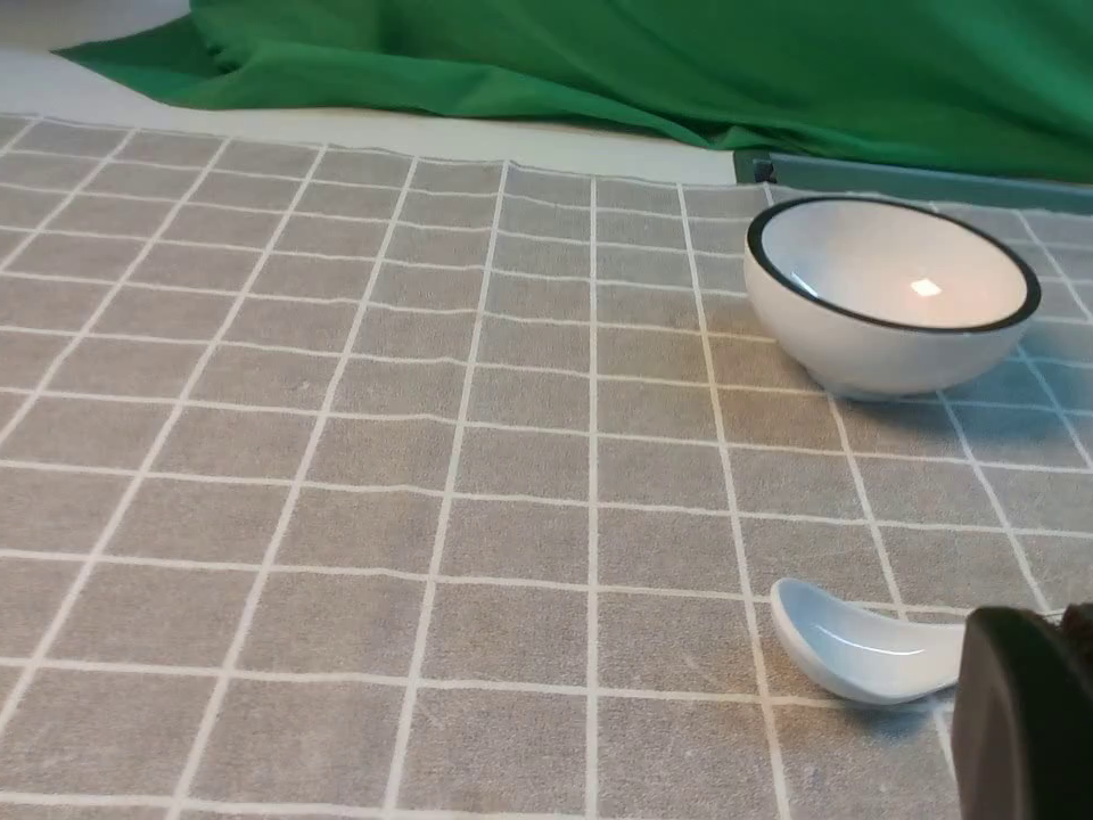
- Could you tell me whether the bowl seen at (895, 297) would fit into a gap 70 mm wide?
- No.
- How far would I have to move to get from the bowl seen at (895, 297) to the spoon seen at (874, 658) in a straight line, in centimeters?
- Roughly 19.3 cm.
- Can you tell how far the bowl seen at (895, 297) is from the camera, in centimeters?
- 43.3 cm.
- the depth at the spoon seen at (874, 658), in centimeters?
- That's 28.7 cm.
